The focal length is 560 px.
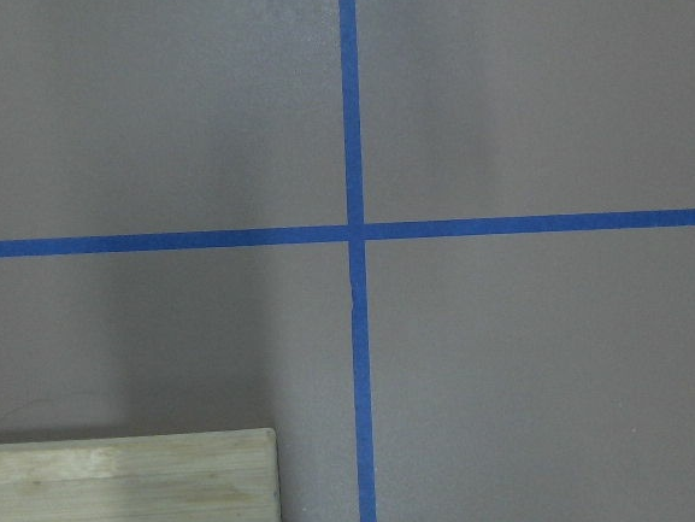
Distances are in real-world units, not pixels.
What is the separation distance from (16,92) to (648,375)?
0.417 metres

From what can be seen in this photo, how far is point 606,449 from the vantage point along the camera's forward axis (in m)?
0.339

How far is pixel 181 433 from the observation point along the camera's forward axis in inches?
13.23

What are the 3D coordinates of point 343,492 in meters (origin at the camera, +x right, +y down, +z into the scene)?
(-0.002, 0.139, 0.338)

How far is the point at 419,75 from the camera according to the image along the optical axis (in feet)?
1.093

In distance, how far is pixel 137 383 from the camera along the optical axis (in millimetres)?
335

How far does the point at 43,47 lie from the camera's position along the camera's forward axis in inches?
13.01

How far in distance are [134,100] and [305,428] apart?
22.2cm

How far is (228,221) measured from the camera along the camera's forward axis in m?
0.334

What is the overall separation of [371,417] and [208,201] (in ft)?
0.533

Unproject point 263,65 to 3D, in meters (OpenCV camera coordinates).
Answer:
(-0.051, -0.117, 0.332)

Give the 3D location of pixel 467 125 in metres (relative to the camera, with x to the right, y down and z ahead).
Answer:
(0.072, -0.081, 0.334)

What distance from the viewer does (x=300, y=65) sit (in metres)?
0.332

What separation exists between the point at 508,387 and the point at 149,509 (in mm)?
220

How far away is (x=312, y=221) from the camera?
33.4 cm

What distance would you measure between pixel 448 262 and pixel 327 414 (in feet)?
0.384

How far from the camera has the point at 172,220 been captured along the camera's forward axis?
13.12 inches

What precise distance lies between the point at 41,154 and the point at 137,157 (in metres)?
0.058
